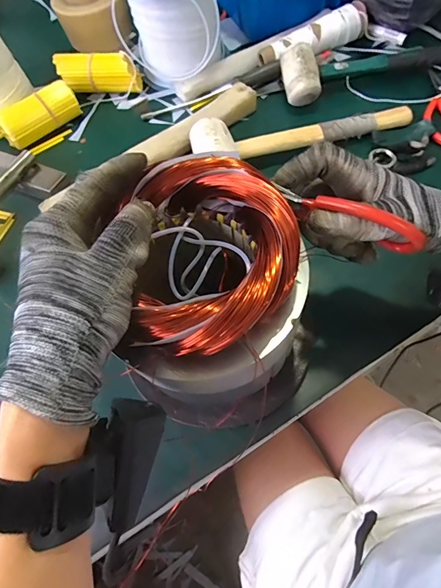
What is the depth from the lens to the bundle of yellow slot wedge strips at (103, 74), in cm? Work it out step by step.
Opposite edges: (56, 72), (139, 72)
Physical size parallel to the image plane ≈ 13.1 cm
Apparent size = 139 - 56 = 83 px
Focal length ≈ 360 px
Distance from the camera = focal length * physical size / apparent size = 360 * 13.1 / 83 = 56.8 cm
